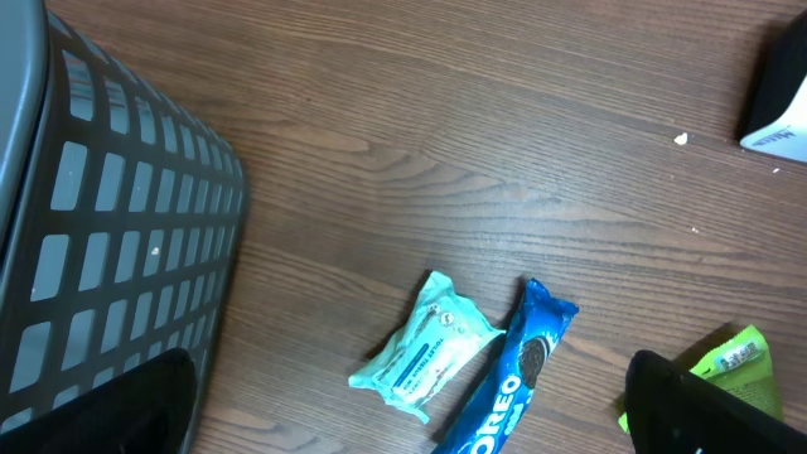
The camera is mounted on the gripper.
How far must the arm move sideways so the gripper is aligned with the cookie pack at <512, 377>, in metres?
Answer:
right: 0.091
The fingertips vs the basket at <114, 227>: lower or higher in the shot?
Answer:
lower
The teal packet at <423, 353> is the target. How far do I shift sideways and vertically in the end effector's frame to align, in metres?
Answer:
right: 0.015, down: 0.181
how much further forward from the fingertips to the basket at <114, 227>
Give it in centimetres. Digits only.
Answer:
10.5
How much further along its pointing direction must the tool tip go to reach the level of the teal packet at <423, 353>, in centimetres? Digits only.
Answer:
20.0
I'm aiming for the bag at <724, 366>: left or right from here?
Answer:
right
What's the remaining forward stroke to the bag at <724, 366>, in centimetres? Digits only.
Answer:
19.6
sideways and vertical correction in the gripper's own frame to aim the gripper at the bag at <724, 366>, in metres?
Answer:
right: 0.280, down: 0.193
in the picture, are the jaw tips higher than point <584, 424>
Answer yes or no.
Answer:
yes
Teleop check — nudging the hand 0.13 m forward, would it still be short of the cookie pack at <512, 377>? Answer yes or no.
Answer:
yes
